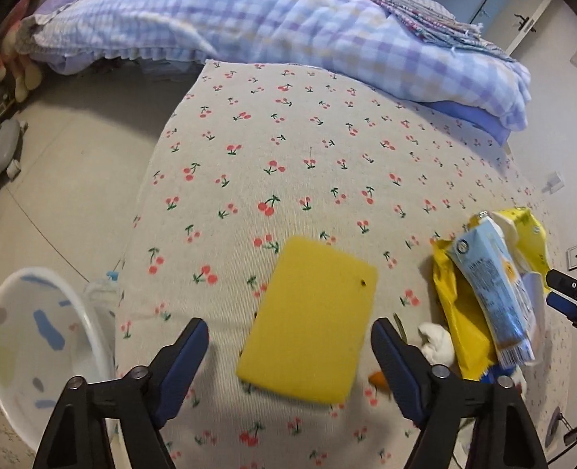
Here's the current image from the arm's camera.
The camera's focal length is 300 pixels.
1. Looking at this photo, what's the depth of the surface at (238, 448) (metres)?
0.110 m
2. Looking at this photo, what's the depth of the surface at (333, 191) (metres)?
0.197 m
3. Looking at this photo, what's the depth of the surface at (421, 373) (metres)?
0.059 m
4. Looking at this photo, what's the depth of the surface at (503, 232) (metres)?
0.194 m
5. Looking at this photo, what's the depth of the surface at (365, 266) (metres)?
0.139 m
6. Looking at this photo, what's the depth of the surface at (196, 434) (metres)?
0.110 m
